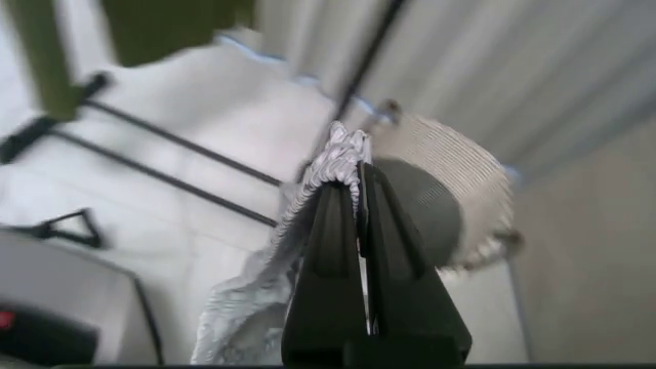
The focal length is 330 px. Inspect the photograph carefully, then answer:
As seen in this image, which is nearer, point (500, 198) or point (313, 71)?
point (500, 198)

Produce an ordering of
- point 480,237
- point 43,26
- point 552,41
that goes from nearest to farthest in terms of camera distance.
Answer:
point 43,26, point 480,237, point 552,41

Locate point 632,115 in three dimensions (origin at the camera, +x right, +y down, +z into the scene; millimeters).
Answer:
(1116, -253, 1194)

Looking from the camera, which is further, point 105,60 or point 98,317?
point 105,60

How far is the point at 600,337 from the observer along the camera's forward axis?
0.901 metres

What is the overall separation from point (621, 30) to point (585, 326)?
0.912m

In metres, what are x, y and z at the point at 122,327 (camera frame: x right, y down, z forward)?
(-0.314, 0.220, 0.508)

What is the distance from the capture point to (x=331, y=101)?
1.395 metres

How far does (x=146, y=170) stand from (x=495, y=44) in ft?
3.870

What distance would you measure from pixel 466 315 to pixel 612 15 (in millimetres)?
1024

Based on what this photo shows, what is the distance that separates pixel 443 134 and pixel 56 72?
0.771 metres

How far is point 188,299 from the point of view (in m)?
0.798

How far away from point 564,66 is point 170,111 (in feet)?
4.430

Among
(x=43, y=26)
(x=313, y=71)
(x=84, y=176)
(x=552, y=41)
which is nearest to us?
(x=43, y=26)

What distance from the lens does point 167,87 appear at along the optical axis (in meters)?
1.152

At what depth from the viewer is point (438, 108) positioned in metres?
1.355

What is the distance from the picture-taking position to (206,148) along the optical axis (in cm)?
106.7

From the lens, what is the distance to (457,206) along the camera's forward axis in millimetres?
879

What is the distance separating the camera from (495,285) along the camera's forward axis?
116.6 centimetres

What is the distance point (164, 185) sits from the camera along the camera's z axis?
945 millimetres

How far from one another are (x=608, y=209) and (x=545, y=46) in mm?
556

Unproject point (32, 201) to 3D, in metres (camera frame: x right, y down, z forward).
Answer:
(-0.718, 0.040, 0.802)
